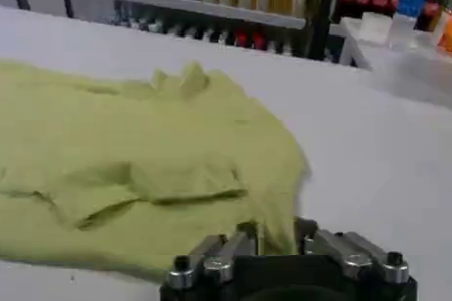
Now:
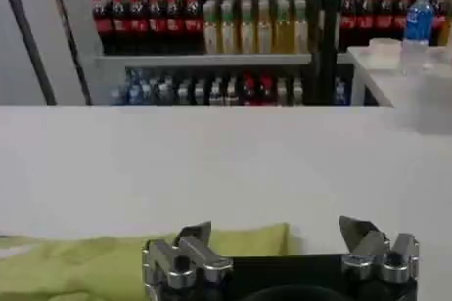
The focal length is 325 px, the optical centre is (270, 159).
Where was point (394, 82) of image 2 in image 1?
[381, 53]
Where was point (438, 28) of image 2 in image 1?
[430, 17]
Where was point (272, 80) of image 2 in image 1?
[263, 41]
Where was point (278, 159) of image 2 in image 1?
[263, 95]
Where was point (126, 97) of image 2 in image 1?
hidden
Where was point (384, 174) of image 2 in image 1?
[357, 121]
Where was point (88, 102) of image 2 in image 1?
hidden
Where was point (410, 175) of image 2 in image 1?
[380, 126]
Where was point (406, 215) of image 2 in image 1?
[370, 153]
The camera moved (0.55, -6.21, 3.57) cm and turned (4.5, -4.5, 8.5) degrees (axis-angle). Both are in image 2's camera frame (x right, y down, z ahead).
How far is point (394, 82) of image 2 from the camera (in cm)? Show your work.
Match in image 1: (381, 53)
Lens distortion: small
With the camera's turn undone = (381, 53) rotated by (-4.5, 4.5, -8.5) degrees = (392, 61)
Parallax in y = 61 − 82 = -21 px
Pixels from centre = 61 − 159 = -98 px
Depth = (focal length × move down − pixels from centre × move ahead) ÷ parallax = (325 × (-6.21) − (-98) × 3.57) ÷ (-21) = (-2018.25 − (-349.86)) ÷ (-21) = -1668.39 ÷ (-21) = 79.4 cm
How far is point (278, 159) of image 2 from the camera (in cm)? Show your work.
Match in image 1: (263, 95)
Lens distortion: small
With the camera's turn undone = (263, 95) rotated by (-4.5, 4.5, -8.5) degrees = (281, 121)
Parallax in y = 121 − 159 = -38 px
Pixels from centre = 121 − 159 = -38 px
Depth = (focal length × move down − pixels from centre × move ahead) ÷ parallax = (325 × (-6.21) − (-38) × 3.57) ÷ (-38) = (-2018.25 − (-135.66)) ÷ (-38) = -1882.59 ÷ (-38) = 49.5 cm
